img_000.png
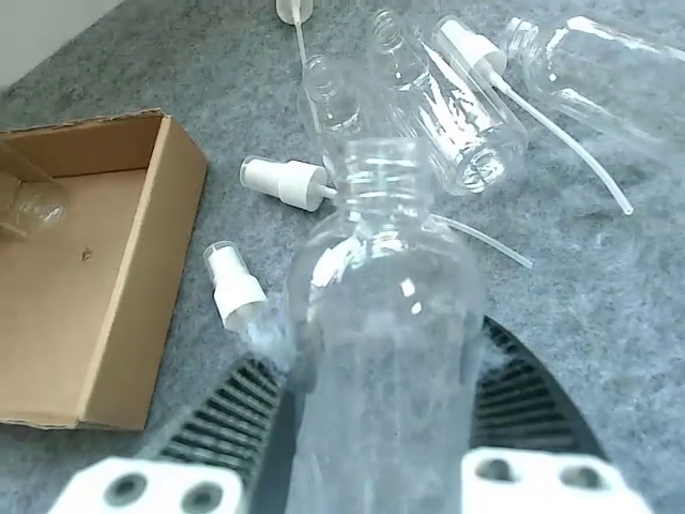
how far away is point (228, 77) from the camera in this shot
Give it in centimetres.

approximately 30.8 cm

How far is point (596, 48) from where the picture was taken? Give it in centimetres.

approximately 24.0 cm

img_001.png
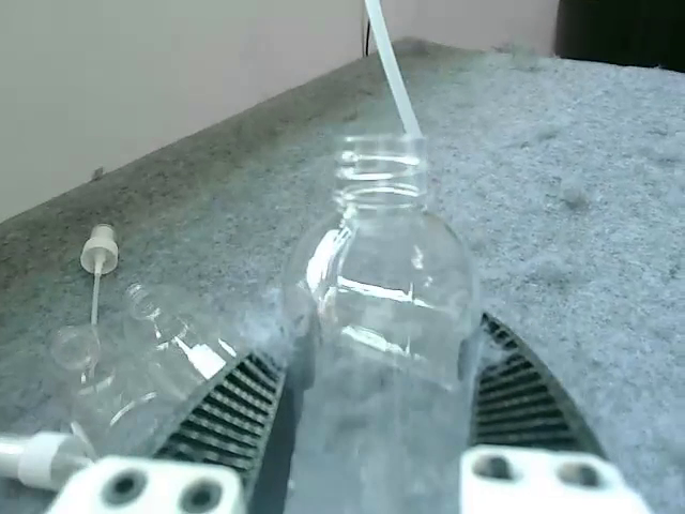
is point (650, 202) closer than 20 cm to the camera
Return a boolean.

false

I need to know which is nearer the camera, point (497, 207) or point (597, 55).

point (497, 207)

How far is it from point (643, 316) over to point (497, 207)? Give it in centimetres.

approximately 12.4 cm

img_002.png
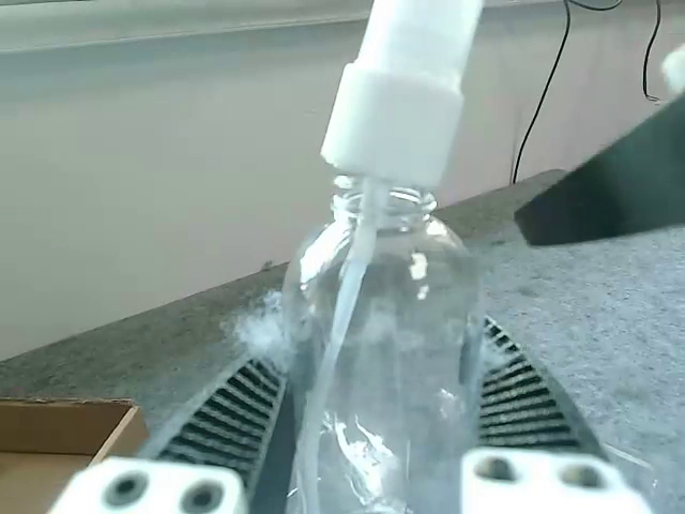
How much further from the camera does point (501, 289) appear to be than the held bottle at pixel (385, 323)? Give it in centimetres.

approximately 33.7 cm

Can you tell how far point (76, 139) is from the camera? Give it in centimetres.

approximately 39.6 cm

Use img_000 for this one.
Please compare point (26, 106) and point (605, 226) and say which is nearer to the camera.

point (605, 226)

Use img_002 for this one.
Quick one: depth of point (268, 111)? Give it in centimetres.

approximately 47.4 cm

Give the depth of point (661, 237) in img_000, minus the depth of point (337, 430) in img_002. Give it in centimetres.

8.7 cm

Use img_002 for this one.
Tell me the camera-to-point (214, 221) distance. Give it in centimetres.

approximately 48.0 cm

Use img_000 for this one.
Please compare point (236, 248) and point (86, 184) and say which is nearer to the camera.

point (236, 248)

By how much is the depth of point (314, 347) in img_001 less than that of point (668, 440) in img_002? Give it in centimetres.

15.7 cm

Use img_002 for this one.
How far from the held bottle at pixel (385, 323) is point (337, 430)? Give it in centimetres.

approximately 2.9 cm

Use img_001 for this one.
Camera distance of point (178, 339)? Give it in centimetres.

approximately 28.0 cm

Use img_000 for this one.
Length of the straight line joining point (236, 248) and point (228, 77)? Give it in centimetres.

approximately 13.0 cm

